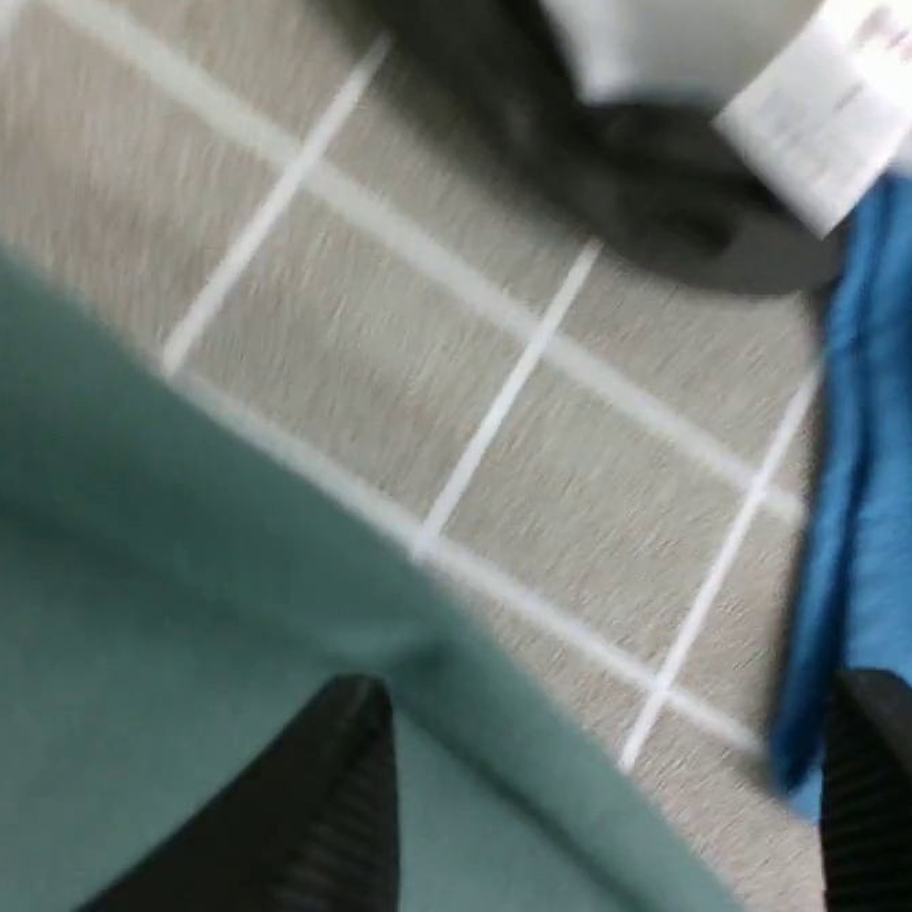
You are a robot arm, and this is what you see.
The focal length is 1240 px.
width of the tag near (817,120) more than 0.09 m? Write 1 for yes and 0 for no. 0
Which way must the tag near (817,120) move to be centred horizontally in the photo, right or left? Left
